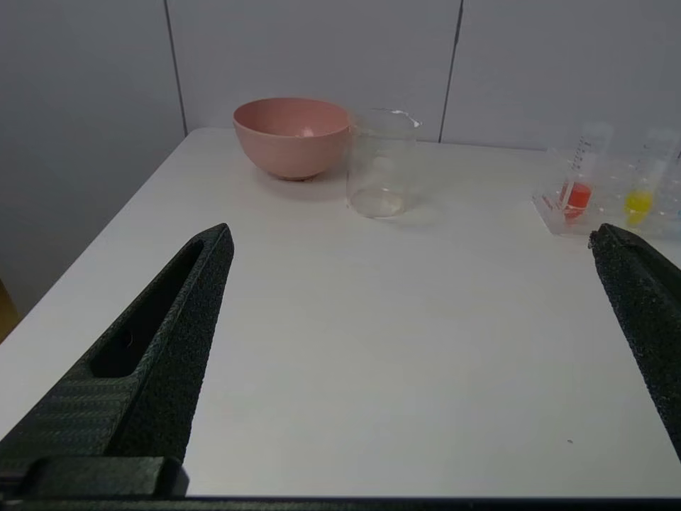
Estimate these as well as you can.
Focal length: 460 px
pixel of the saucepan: Can't see any saucepan.
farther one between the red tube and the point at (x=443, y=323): The red tube.
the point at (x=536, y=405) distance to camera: 33 centimetres.
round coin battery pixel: Not visible.
